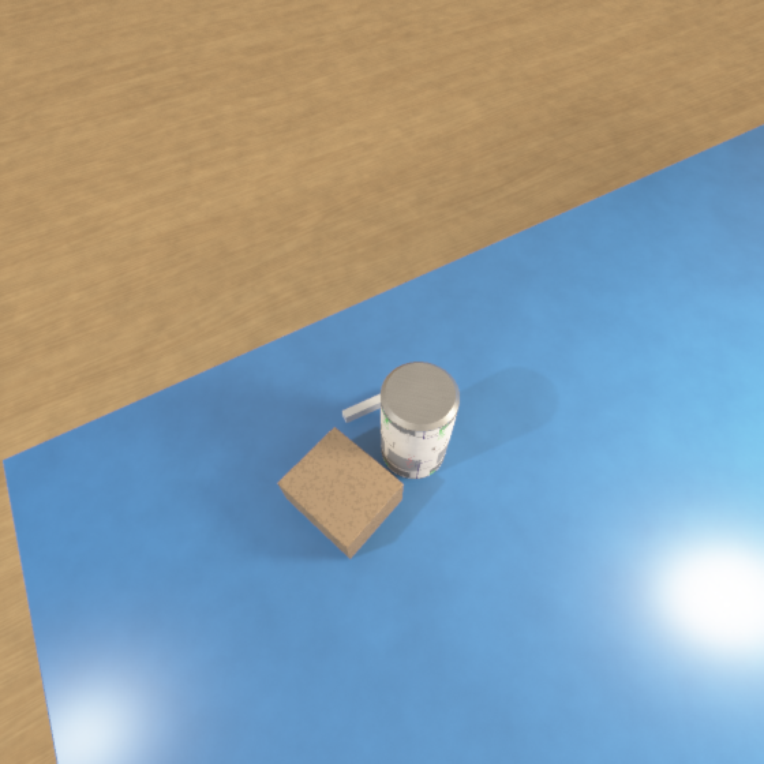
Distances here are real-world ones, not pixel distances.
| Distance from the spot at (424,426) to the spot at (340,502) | 109 millimetres |
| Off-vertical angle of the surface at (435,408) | 90° |
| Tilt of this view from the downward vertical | 30° |
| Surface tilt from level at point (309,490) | 0° |
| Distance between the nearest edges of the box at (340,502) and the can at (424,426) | 15 millimetres |
